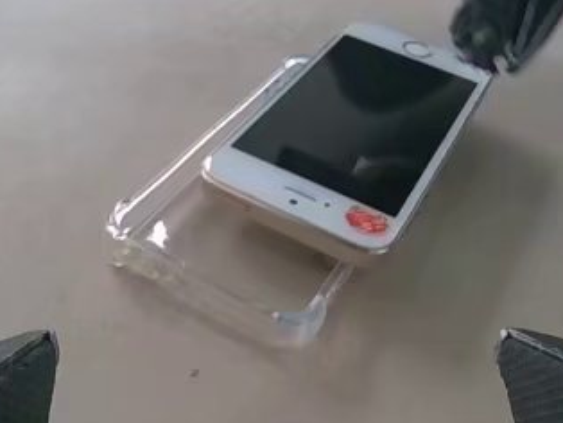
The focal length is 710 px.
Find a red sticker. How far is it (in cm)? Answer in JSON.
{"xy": [359, 217], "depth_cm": 18.0}
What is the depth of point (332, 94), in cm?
21.9
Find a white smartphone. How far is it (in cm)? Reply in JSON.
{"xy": [334, 164], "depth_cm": 19.5}
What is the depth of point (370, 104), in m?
0.218
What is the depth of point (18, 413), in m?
0.085
